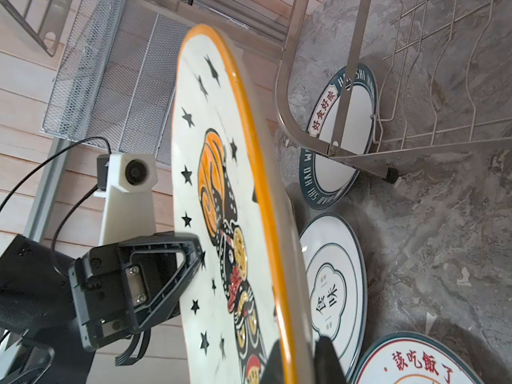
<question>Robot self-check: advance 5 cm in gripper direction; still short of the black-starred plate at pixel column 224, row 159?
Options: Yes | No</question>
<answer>Yes</answer>
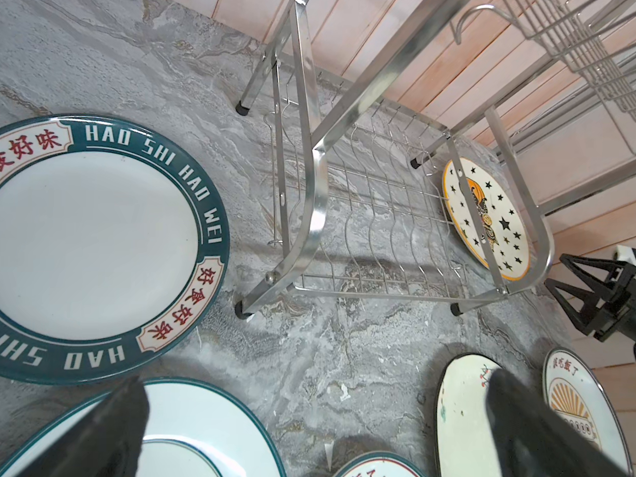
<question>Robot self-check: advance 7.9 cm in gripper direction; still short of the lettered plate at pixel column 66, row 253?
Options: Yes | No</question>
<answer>Yes</answer>
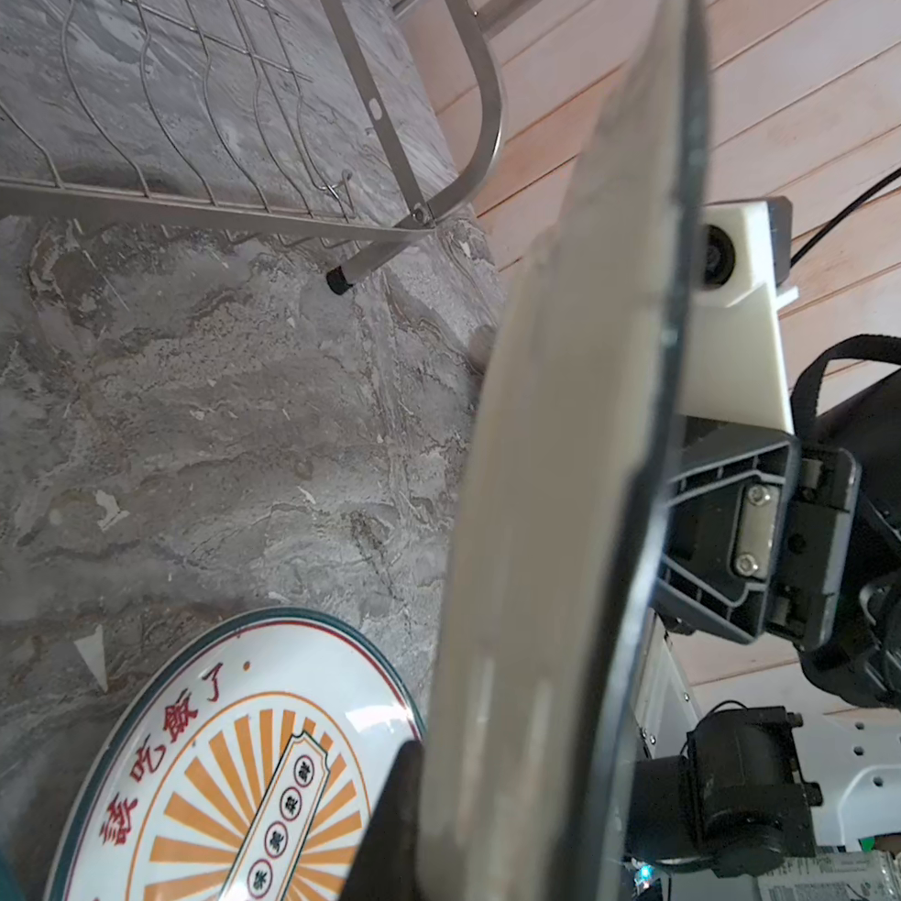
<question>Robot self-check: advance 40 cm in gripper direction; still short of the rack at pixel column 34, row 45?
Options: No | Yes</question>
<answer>No</answer>
